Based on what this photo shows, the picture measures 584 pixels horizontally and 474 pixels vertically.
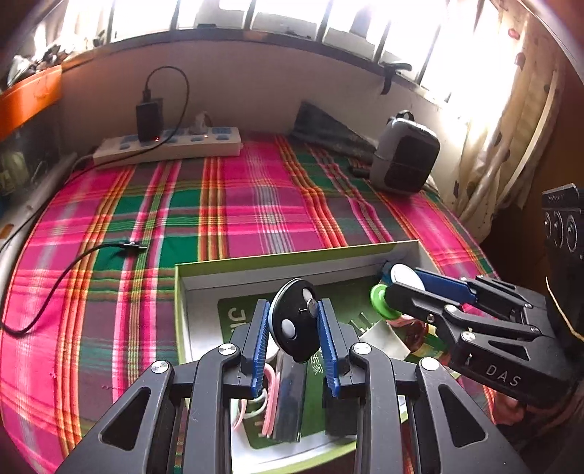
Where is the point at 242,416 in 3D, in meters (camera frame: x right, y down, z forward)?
(-0.030, 0.104, 0.108)

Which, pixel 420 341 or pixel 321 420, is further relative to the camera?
pixel 420 341

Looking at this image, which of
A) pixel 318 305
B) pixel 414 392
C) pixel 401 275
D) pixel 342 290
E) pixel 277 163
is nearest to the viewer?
pixel 414 392

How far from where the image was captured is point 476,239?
515 millimetres

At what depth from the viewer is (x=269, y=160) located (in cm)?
34.4

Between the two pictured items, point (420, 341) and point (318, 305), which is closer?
point (318, 305)

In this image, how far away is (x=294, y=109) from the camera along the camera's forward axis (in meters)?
0.393

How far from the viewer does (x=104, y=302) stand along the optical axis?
0.139 meters

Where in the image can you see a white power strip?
(171,143)

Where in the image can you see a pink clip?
(272, 397)

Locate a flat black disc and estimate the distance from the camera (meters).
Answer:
[292,321], 0.107 meters

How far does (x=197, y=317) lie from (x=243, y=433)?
0.092 meters

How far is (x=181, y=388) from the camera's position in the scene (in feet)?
0.203

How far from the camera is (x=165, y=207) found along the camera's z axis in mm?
225

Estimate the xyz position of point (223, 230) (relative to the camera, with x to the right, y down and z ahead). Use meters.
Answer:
(-0.069, -0.018, 0.222)

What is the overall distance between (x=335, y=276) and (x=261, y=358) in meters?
0.141

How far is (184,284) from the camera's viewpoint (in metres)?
0.159

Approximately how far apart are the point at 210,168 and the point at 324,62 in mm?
310

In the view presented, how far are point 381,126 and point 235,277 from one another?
497 mm

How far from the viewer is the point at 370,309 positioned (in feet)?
0.642
